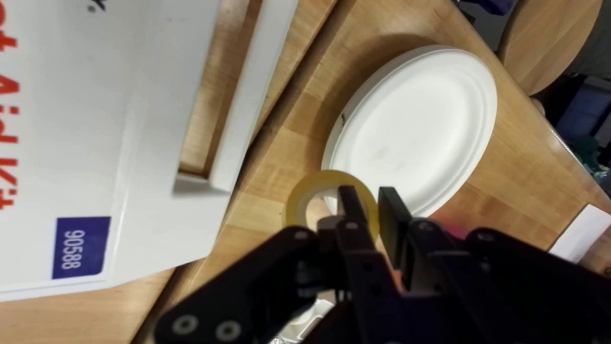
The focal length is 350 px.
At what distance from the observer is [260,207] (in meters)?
0.249

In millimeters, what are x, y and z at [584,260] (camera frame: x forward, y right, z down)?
(810, 643, 203)

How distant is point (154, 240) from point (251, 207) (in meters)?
0.071

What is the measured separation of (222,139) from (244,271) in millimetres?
111

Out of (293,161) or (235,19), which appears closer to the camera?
(235,19)

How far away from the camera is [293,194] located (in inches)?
6.91

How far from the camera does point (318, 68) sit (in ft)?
0.693

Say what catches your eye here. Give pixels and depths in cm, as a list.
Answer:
- stacked plates [415, 129]: 26.7 cm
- table [270, 188]: 24.4 cm

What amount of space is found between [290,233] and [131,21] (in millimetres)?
95

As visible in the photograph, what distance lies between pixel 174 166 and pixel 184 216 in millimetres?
37

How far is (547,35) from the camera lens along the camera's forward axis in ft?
2.837

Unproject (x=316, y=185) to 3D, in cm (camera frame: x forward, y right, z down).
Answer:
(17.8, 0.5, 0.7)

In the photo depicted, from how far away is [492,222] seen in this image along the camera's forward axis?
0.453 meters

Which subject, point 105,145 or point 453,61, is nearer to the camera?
point 105,145

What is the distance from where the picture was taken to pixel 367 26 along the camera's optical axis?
21.3cm

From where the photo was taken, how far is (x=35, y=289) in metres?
0.165

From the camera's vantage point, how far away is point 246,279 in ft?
0.317

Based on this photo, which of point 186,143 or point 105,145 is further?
point 186,143
